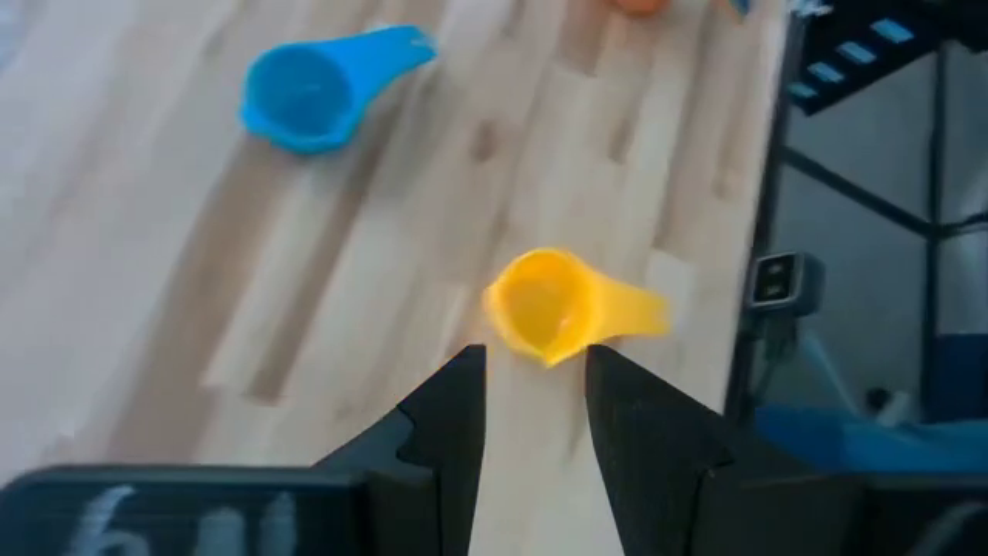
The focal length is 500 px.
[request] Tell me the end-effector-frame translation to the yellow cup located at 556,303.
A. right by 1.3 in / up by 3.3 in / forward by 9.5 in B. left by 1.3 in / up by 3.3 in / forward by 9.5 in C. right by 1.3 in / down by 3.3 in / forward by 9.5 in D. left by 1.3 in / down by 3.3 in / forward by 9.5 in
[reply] C
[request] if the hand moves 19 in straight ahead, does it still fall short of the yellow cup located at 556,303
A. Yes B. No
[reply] B
